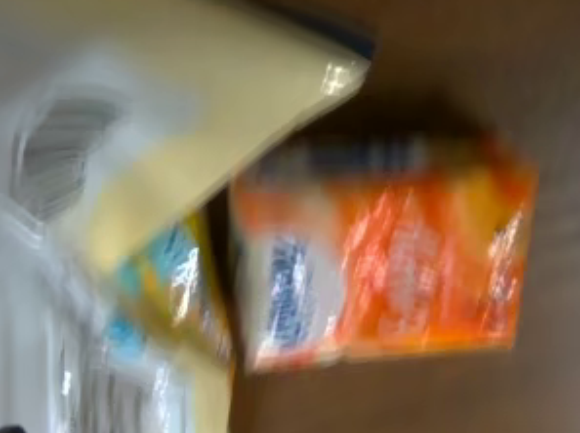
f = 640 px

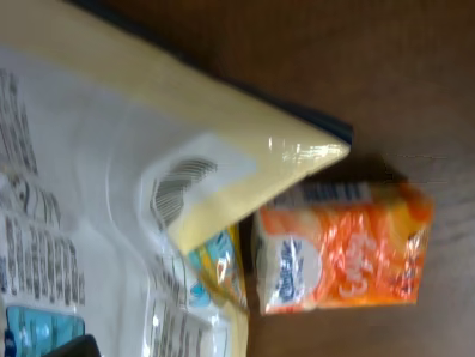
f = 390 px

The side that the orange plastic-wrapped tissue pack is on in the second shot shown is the right.
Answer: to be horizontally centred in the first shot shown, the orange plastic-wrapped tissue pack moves left.
